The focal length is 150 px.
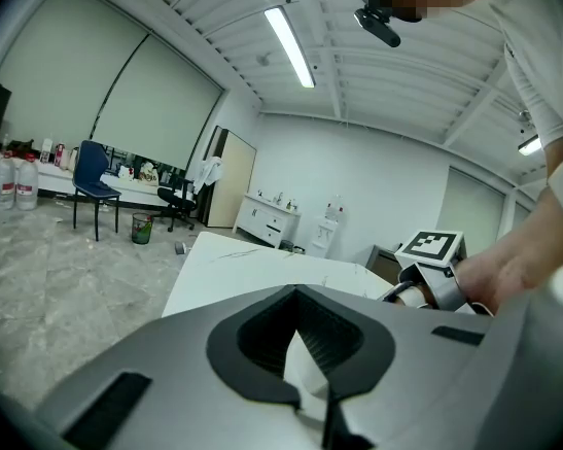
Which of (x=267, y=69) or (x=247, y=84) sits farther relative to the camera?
(x=247, y=84)

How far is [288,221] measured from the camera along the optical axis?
8.746 feet

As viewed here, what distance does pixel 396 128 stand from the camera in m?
1.98

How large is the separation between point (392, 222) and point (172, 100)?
4.32 m

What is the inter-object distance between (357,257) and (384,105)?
8.724 ft

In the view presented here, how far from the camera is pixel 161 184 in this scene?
8.047ft

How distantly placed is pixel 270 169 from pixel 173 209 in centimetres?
203.4

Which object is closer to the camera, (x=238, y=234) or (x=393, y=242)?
(x=393, y=242)

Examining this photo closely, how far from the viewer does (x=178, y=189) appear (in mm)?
2657

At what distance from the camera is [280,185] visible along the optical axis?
3.13m

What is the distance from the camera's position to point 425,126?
5.549 ft

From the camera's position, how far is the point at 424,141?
1.80m

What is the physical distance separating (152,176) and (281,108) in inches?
115.69

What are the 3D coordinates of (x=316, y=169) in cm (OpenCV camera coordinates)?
(66.6, -106.5, 280.7)

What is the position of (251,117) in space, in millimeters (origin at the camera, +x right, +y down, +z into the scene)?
(-748, -2507, 3165)

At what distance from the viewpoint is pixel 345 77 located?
5.230 ft

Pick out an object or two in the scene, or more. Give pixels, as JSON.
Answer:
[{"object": "blue chair", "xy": [92, 170]}]
